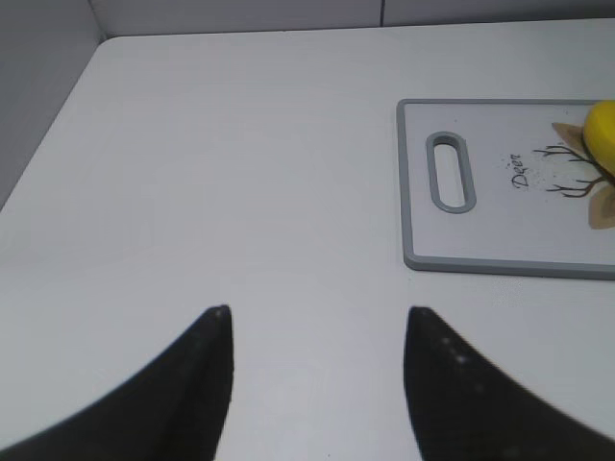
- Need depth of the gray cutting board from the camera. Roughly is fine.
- It's 474mm away.
